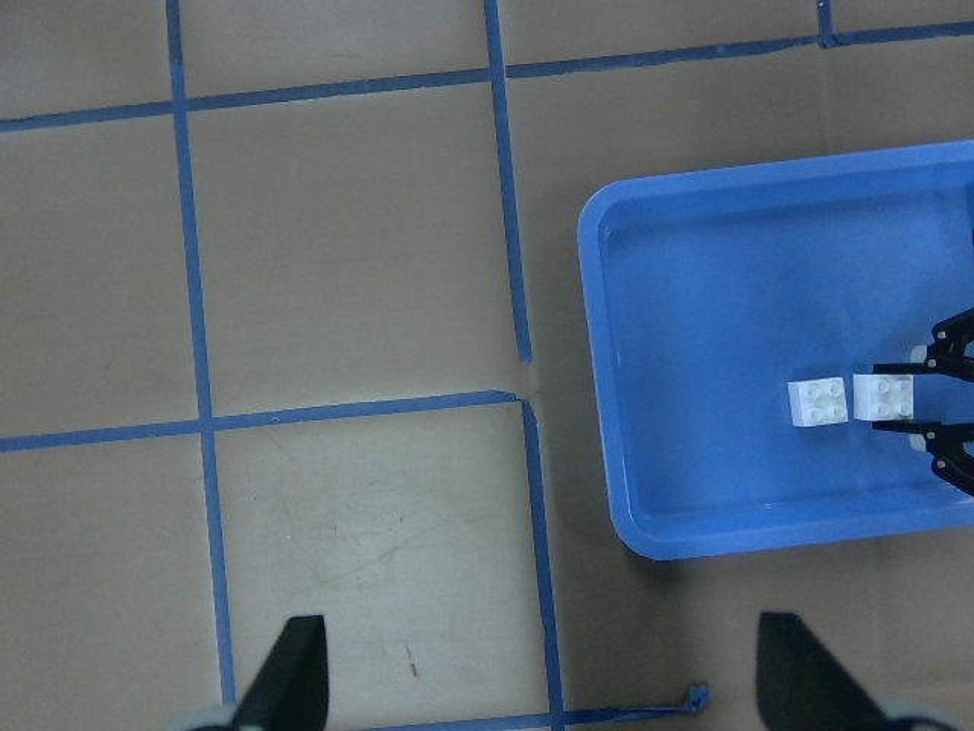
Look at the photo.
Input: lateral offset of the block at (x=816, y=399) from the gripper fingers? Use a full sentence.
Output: For the fingers to line up with the block at (x=816, y=399), the hand should shift 8.5 inches to the right.
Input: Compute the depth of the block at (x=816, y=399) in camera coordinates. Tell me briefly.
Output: The depth at the block at (x=816, y=399) is 19.7 inches.
